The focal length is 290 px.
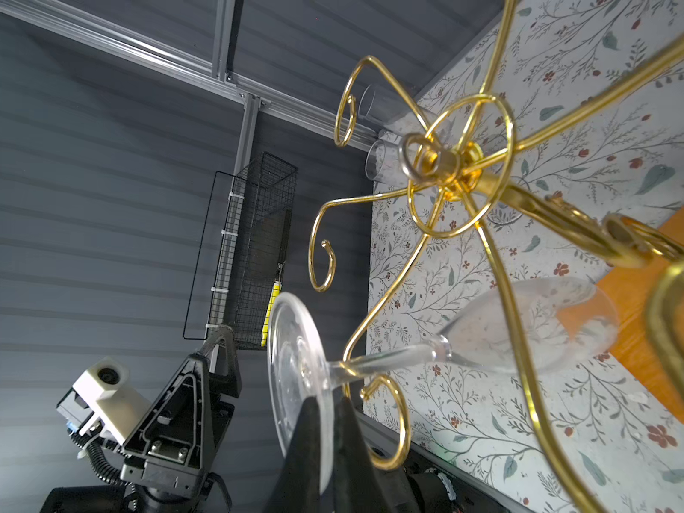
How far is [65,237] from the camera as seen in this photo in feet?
1.772

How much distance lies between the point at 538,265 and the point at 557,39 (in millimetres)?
309

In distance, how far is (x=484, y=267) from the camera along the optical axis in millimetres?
476

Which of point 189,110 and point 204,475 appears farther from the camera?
point 189,110

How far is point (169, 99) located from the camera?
2.197 feet

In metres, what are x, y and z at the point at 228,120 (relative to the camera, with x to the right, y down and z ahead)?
(-0.297, -0.332, 0.728)

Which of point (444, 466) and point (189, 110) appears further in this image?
point (189, 110)

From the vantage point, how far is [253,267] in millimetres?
660

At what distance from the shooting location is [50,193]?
539mm

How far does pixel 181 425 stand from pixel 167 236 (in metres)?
0.492

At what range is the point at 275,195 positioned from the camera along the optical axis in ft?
2.423

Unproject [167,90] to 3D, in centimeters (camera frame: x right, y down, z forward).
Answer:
(-42.5, -37.7, 67.0)

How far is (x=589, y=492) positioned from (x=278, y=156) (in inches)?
31.42

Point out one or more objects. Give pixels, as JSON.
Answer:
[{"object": "wine glass", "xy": [387, 358]}]

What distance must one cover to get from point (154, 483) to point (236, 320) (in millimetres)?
420

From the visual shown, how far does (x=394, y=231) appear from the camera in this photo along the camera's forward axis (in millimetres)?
714

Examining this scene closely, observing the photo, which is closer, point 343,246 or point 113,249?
point 113,249

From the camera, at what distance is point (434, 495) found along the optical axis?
437 mm
